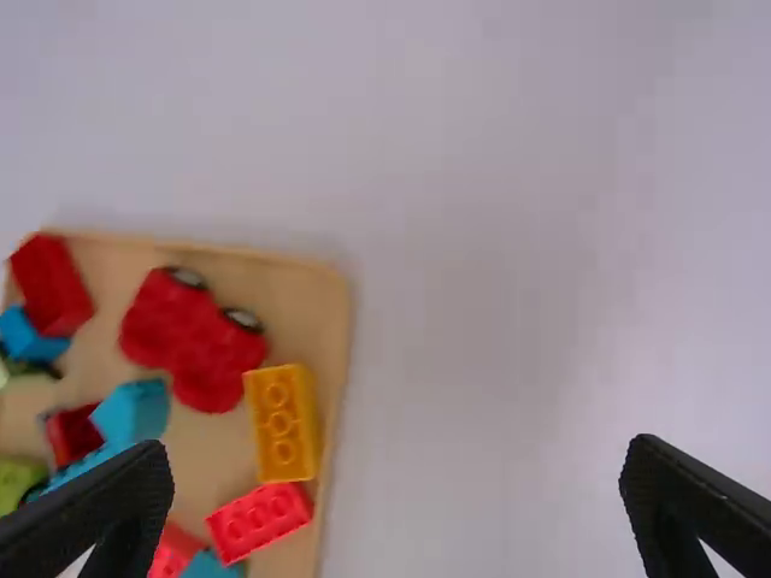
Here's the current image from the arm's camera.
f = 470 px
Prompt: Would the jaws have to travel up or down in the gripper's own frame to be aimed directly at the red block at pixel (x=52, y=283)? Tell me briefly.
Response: It's down.

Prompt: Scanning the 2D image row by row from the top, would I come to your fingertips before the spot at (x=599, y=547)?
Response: Yes.

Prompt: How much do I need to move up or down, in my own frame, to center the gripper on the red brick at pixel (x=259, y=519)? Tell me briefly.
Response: 171 mm down relative to the gripper axis.

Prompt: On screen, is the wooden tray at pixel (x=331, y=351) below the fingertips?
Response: No.

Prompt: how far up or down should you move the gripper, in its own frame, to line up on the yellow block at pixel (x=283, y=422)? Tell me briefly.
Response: Go 111 mm down.

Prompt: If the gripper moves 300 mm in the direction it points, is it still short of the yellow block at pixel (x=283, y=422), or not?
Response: No

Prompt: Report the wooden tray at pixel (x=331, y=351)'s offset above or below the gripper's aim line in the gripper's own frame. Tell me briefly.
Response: Go 82 mm down.

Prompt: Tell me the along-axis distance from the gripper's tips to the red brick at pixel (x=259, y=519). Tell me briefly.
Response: That'd be 121 mm.

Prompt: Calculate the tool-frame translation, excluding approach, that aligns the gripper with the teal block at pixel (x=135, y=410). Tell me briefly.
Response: Shift 156 mm left and 113 mm down.

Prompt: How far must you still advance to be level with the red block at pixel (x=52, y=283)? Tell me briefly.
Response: 217 mm or so.

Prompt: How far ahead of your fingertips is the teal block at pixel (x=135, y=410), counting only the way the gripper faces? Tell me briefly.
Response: That'd be 150 mm.

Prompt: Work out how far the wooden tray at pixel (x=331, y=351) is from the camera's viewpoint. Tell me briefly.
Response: Roughly 281 mm from the viewpoint.

